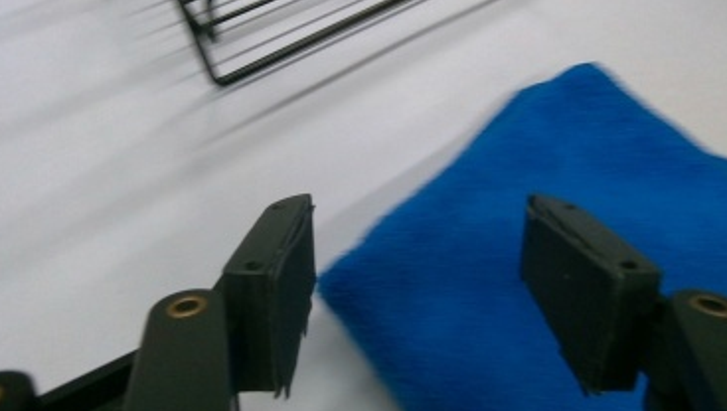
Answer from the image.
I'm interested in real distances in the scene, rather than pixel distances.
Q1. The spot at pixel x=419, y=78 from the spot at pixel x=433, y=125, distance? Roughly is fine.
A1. 3 cm.

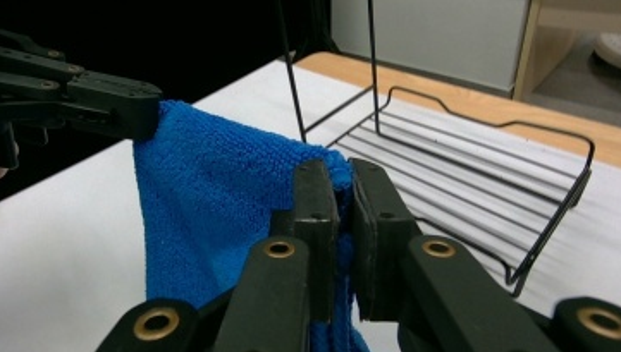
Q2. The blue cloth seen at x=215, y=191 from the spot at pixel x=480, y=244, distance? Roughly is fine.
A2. 23 cm.

